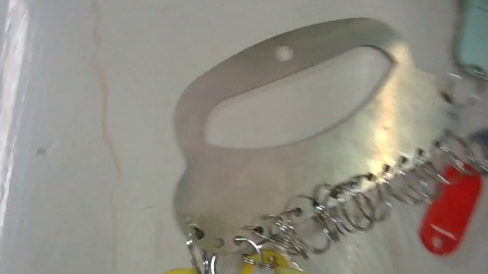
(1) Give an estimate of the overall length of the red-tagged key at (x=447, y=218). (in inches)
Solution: Maybe 1.7 in.
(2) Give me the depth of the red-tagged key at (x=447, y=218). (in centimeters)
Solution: Depth: 19.2 cm.
